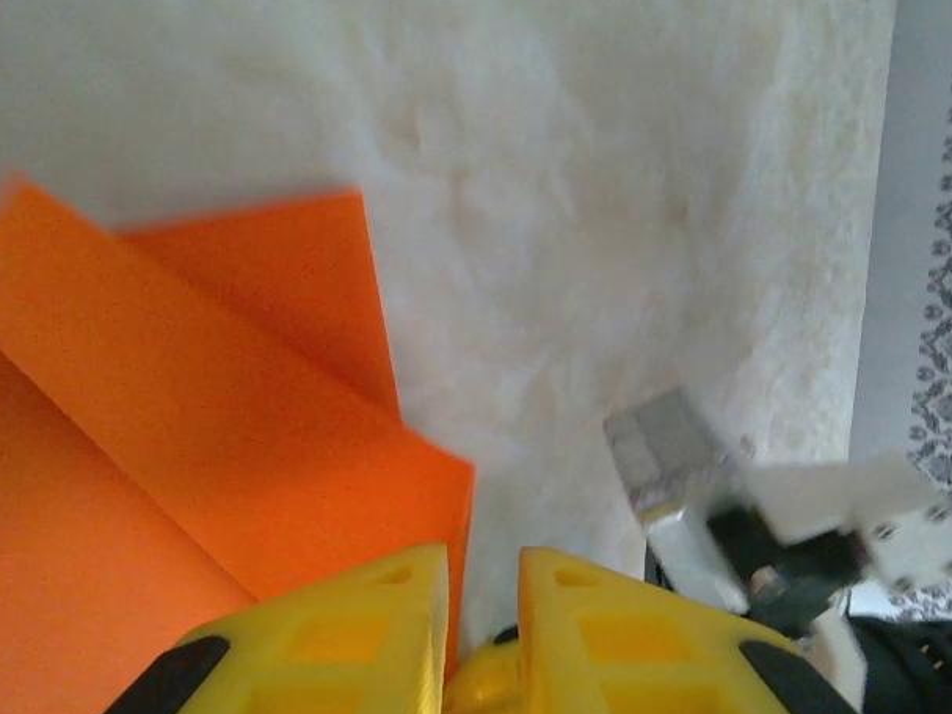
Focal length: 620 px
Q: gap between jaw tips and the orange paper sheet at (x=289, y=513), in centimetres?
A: About 5.9 centimetres.
